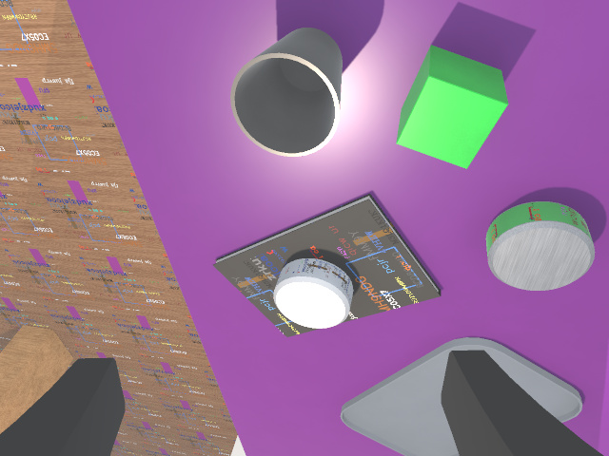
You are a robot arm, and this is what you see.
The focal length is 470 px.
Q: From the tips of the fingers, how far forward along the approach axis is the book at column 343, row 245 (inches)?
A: Roughly 13.6 inches.
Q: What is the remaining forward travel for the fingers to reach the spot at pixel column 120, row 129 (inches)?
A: Approx. 15.3 inches.
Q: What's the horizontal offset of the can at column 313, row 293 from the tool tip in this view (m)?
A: 0.028 metres right, roughly.
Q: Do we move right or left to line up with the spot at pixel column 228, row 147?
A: The answer is left.
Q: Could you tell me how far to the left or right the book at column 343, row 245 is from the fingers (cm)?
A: That's 5.9 centimetres right.
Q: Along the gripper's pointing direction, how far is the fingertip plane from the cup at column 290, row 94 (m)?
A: 0.311 metres from the fingertips.
